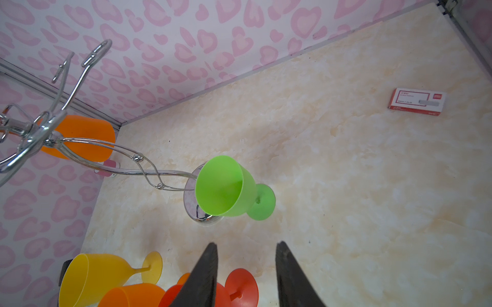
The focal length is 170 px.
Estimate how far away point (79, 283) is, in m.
0.346
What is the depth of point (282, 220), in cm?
35.1
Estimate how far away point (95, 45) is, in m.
0.510
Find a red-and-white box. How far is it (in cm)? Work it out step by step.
Pixel: (422, 101)
Edges: (415, 112), (418, 89)
Size in the image = sqrt((418 - 415)**2 + (112 - 89)**2) = 23 px
Physical size ~ 4.3 cm
Distance = focal length * physical size / size in the image = 170 * 4.3 / 23 = 31.8 cm
